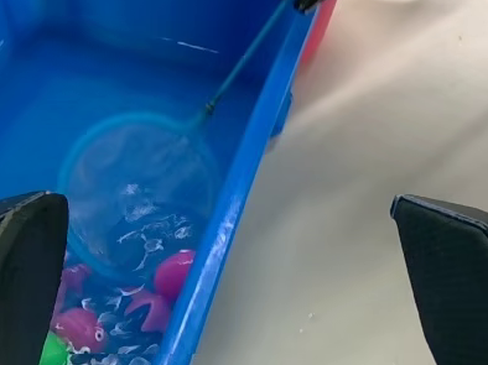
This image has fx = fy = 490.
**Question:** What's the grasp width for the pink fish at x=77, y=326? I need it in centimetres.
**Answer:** 1.5 cm

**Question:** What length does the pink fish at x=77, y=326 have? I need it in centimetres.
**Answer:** 2.3 cm

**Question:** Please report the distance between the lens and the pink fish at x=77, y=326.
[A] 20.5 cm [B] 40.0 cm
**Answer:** A

